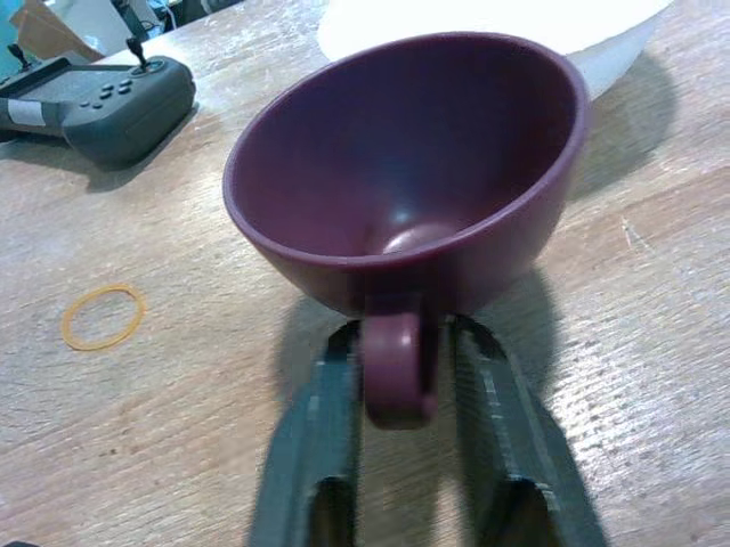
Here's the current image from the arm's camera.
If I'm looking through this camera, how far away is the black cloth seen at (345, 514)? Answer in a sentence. This photo doesn't show any black cloth.
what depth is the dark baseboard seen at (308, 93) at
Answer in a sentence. I can't see the dark baseboard here.
